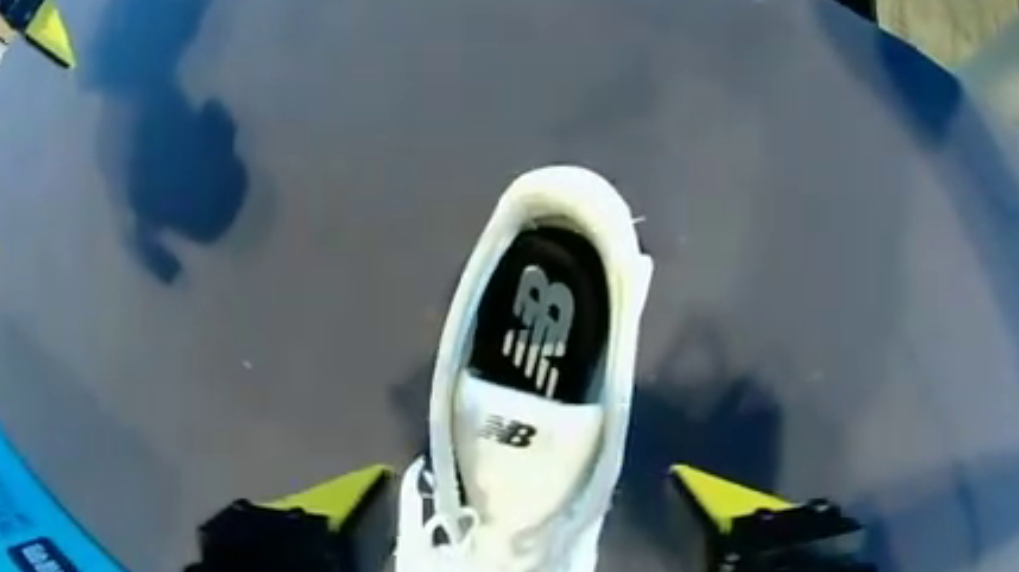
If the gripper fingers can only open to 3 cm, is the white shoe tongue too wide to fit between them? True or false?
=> True
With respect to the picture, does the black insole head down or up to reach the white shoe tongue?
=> Down
